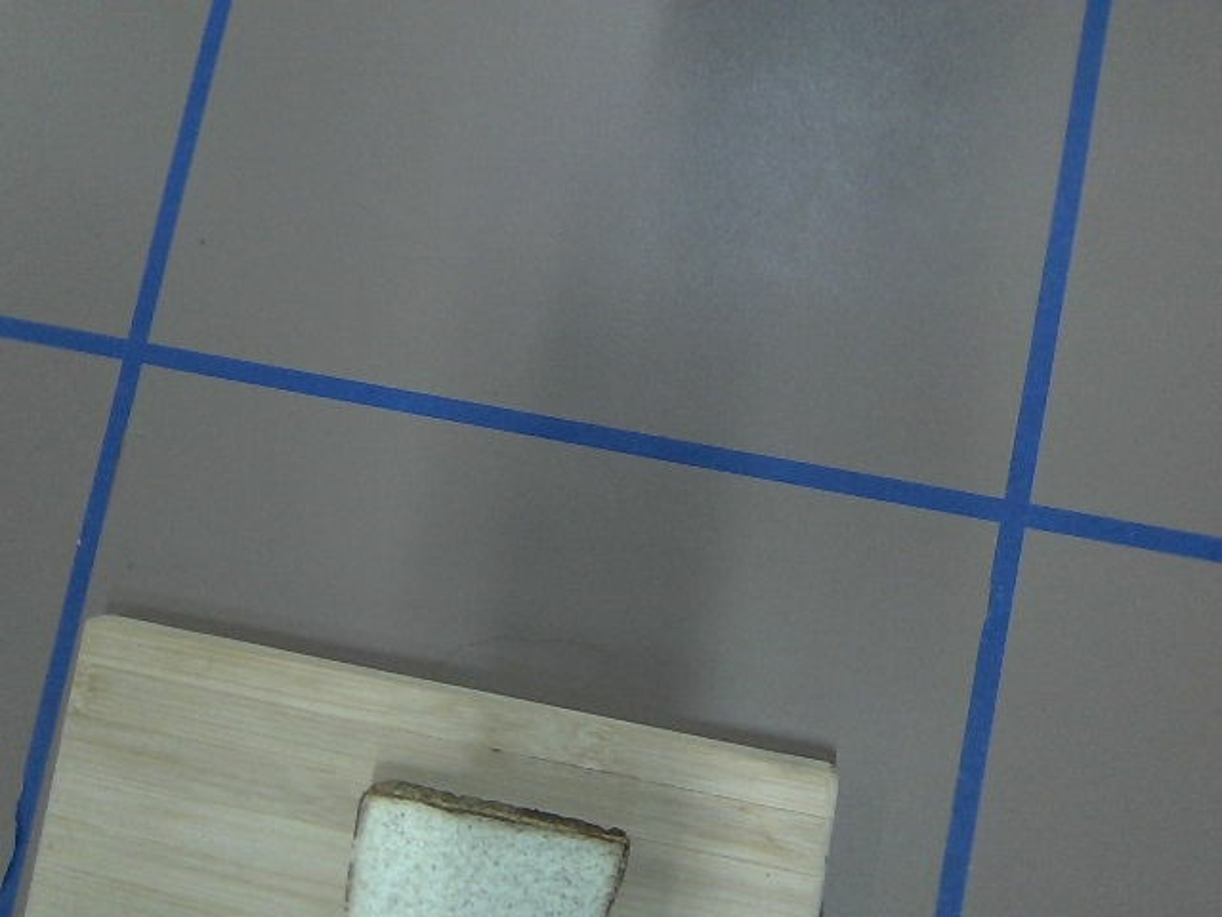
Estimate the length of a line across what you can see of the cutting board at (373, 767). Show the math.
Actual size: about 33.2 cm
Opposite edges: (56, 767), (829, 767)
Apparent size = 829 - 56 = 773 px
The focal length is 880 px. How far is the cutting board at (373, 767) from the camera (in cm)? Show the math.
Distance = focal length * actual size / apparent size = 880 * 33.2 / 773 = 37.8 cm
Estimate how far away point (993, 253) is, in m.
0.378
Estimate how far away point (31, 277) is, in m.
0.428
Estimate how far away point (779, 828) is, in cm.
34.9
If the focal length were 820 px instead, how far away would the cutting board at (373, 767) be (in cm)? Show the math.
Distance = focal length * actual size / apparent size = 820 * 33.2 / 773 = 35.2 cm
